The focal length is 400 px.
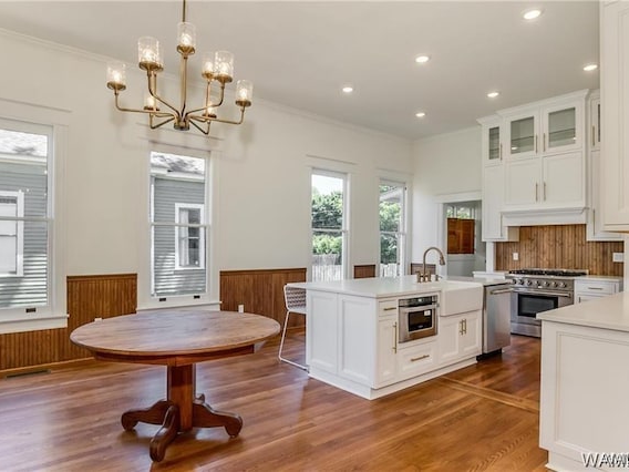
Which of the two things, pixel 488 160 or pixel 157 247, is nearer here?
pixel 157 247

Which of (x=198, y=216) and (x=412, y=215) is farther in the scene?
(x=412, y=215)

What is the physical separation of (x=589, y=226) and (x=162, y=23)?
5.39 meters

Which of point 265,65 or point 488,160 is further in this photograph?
point 488,160

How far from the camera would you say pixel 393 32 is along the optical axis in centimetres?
355

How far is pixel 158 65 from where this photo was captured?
2.32 metres

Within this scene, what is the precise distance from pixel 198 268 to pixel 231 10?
285 cm

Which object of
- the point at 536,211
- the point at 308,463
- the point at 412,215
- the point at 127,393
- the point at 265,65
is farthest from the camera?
the point at 412,215

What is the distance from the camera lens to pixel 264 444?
7.85 feet

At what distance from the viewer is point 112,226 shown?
13.5ft

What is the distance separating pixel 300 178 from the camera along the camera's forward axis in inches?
227

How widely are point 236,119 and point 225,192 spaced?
97cm

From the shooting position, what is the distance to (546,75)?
4.54m

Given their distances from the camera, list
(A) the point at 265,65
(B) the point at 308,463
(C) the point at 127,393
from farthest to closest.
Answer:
(A) the point at 265,65
(C) the point at 127,393
(B) the point at 308,463

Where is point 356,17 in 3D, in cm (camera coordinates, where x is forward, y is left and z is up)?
(331, -34, 181)

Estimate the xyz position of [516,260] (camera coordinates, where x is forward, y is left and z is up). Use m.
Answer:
(6.18, -3.07, -0.38)

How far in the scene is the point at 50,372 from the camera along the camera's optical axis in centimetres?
356

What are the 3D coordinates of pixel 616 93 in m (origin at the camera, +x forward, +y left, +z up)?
(2.33, -1.71, 0.81)

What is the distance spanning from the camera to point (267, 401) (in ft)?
10.00

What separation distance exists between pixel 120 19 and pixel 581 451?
440 cm

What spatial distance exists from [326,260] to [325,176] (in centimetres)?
131

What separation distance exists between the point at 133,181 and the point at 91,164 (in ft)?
1.43

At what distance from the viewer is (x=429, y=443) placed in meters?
2.47
